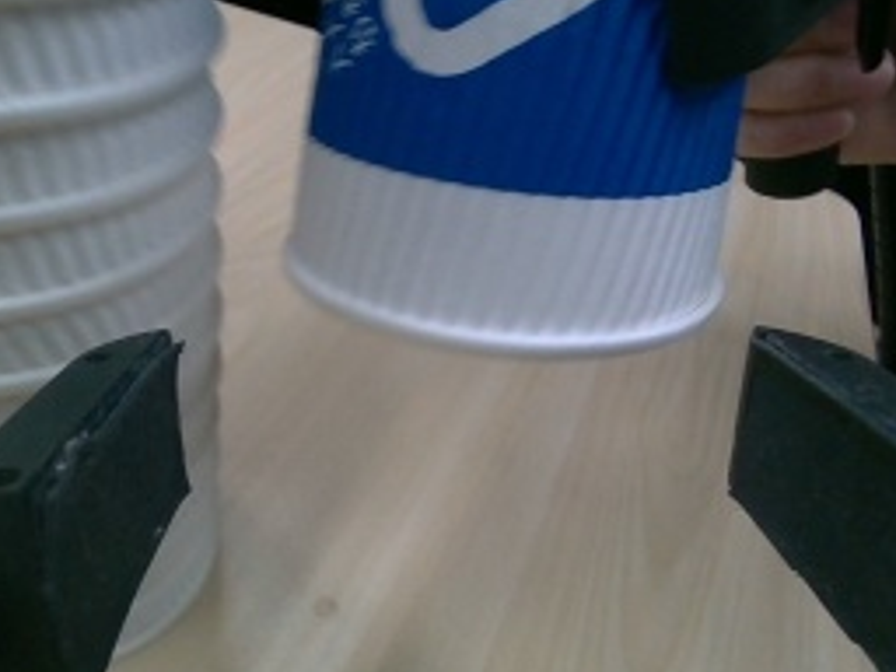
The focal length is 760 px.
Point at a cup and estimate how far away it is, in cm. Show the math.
Location: (516, 183)
Endpoints: (318, 101), (732, 145)
Apparent size = √((732 − 318)² + (145 − 101)²) = 416 px
Real size ≈ 6.0 cm
Depth = focal length × real size / apparent size = 760 × 6.0 / 416 = 11.0 cm
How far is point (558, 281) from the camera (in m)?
0.10
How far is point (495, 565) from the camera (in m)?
0.22
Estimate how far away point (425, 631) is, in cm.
19.8
